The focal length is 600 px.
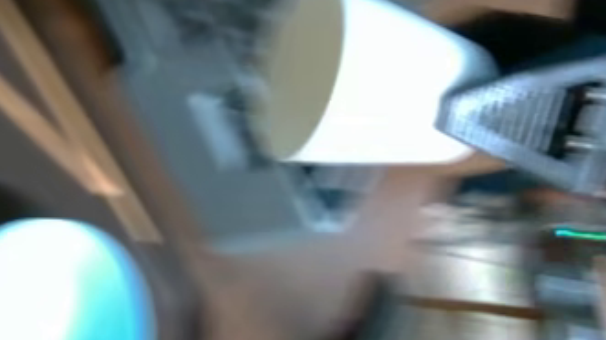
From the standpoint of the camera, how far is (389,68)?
0.744 ft

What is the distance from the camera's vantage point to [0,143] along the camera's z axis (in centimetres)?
32.6

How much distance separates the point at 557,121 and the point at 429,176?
2.063 ft

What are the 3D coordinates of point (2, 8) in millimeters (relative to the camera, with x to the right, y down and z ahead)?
(-182, -99, 345)

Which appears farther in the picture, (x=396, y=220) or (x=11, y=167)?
(x=396, y=220)

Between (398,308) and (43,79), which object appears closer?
(43,79)

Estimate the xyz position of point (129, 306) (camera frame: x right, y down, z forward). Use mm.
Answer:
(-101, 79, 333)

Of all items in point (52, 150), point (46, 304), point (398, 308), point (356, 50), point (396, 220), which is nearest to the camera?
point (356, 50)

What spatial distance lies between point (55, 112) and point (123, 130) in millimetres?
58

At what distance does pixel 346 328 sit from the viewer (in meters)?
0.62

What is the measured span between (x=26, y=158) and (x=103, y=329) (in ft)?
0.37

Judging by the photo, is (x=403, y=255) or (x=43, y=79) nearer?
(x=43, y=79)

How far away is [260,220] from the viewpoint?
0.44m

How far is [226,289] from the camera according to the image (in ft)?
1.55

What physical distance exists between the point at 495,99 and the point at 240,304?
0.981 feet

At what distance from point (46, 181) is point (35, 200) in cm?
1.4

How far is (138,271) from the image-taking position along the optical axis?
0.39 m

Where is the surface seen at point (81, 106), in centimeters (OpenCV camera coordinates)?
(-14.7, -4.2, 38.2)

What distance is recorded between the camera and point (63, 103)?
1.209 feet

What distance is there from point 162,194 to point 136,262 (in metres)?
0.06

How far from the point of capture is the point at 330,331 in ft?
1.93

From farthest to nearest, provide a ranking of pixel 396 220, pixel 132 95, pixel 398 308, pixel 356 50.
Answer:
pixel 396 220 → pixel 398 308 → pixel 132 95 → pixel 356 50

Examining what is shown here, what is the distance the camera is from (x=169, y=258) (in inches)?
16.52
